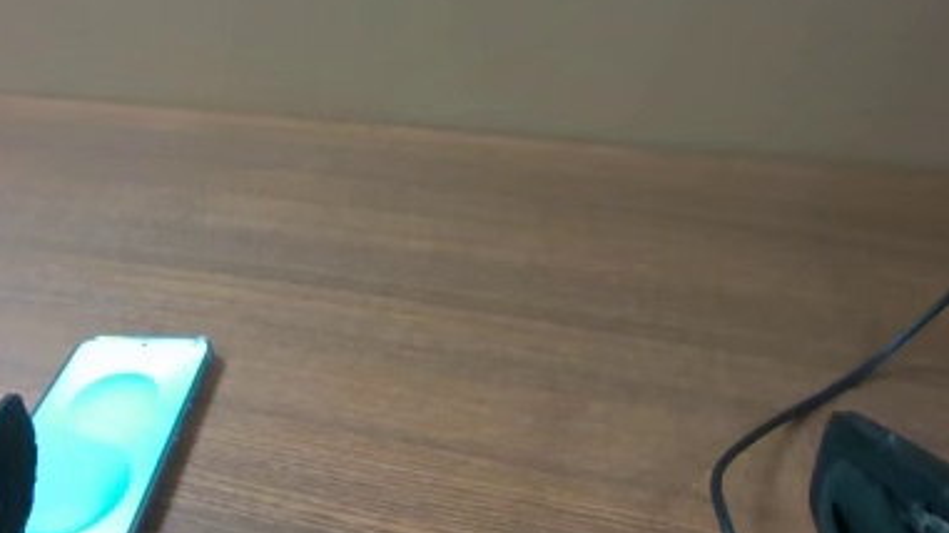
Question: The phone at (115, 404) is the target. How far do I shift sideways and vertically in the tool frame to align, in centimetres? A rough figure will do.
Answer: Left by 14 cm / down by 18 cm

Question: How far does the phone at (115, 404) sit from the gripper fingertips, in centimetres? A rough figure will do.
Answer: About 31 cm

